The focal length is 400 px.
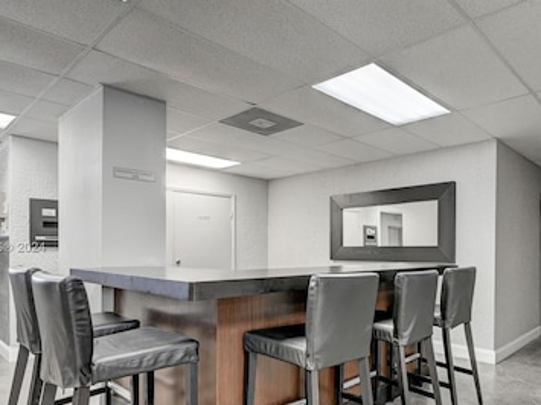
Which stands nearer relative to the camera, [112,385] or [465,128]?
[112,385]

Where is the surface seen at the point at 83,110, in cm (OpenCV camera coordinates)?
(-147, -72, 372)

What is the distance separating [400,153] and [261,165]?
202 cm

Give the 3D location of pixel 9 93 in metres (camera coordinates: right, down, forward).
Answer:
(-1.99, -0.82, 3.71)

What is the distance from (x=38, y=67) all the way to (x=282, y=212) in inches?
169

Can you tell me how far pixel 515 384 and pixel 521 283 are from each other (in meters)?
1.76

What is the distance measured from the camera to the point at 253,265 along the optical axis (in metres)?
6.97

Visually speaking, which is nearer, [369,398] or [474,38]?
[369,398]

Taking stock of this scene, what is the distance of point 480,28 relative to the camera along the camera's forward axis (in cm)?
218

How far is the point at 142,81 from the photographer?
326 centimetres

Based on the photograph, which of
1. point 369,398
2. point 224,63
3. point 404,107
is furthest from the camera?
point 404,107

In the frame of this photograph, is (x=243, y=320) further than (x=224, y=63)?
No

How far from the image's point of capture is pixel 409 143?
14.9 feet

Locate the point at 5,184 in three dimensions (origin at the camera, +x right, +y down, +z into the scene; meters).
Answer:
(-2.91, -0.15, 5.20)

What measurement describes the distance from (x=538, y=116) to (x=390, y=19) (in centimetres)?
213

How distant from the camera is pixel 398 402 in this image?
2903 mm

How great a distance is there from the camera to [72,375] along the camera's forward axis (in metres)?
1.65

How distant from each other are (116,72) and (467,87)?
250 centimetres

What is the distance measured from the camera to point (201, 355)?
2.14 meters

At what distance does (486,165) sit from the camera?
164 inches

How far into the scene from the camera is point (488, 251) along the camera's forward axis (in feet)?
13.3

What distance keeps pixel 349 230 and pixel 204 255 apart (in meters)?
2.24

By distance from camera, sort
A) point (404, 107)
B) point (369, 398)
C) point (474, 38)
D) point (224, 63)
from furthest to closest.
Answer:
point (404, 107) > point (224, 63) > point (474, 38) > point (369, 398)
